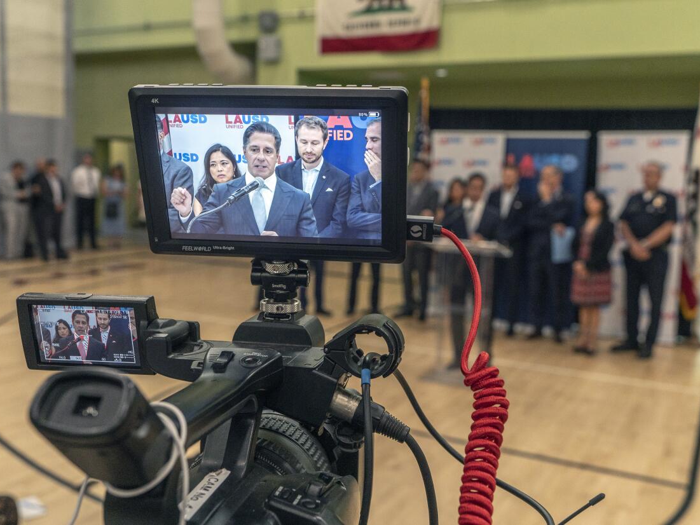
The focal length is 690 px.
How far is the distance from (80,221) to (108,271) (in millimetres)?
2655

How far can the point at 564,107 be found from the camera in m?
8.95

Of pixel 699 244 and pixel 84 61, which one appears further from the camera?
pixel 84 61

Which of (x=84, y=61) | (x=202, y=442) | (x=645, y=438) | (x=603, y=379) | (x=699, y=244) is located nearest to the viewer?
(x=202, y=442)

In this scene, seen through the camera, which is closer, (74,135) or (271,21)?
(271,21)

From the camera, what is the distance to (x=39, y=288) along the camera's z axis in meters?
7.13

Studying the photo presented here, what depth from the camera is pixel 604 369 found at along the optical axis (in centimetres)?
514

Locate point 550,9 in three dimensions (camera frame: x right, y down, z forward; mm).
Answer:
(2122, -2677, 7340)

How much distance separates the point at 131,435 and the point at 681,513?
119 inches

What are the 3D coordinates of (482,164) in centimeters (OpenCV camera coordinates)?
(126, -92, 657)

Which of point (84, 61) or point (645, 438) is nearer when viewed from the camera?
point (645, 438)

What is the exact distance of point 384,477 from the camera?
119 inches

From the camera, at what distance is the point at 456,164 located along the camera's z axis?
261 inches

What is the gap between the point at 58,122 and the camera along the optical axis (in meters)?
10.4

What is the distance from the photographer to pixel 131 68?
11.0 m

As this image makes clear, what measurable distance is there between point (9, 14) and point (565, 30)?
7.34 m

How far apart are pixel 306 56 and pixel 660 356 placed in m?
5.69

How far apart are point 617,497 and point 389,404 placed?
202 cm

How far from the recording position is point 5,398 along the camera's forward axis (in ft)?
12.9

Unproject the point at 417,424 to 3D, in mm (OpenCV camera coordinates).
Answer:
(340, 817, 3501)

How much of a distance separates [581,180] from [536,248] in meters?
0.81

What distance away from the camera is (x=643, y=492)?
10.2ft

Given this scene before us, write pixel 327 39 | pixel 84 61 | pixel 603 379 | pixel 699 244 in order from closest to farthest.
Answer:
pixel 603 379, pixel 699 244, pixel 327 39, pixel 84 61
